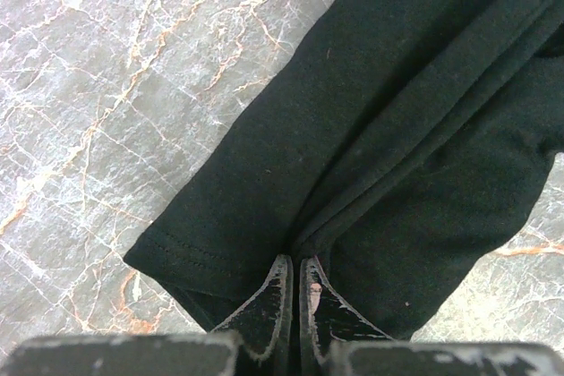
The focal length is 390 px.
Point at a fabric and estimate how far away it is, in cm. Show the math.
Position in the image: (374, 170)
Edges: (313, 28), (481, 255)
Span in the image = sqrt((481 - 313)^2 + (255 - 28)^2) = 282 px
True span: about 11.2 cm
Depth = focal length * true span / span in the image = 390 * 11.2 / 282 = 15.5 cm
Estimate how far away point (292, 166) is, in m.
0.154
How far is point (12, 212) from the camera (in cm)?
15.8
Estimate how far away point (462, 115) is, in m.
0.154
